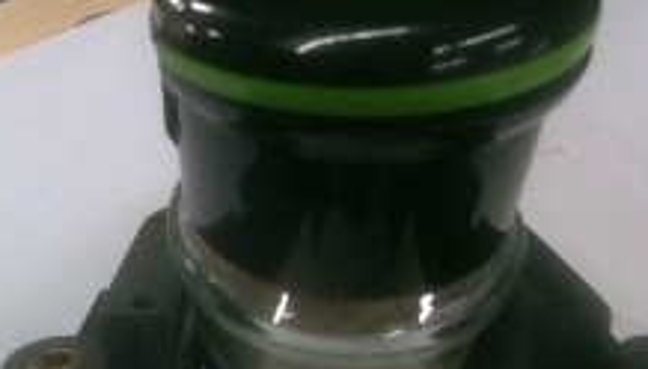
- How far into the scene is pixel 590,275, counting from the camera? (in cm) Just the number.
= 22.0
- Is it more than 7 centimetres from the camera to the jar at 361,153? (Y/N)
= N
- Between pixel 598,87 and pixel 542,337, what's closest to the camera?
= pixel 542,337
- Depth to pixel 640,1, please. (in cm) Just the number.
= 39.6
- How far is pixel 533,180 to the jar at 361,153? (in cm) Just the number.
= 22.6
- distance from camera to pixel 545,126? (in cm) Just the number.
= 28.6
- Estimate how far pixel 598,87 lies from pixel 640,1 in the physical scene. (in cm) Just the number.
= 11.4
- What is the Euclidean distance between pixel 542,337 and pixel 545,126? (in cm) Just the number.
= 22.8
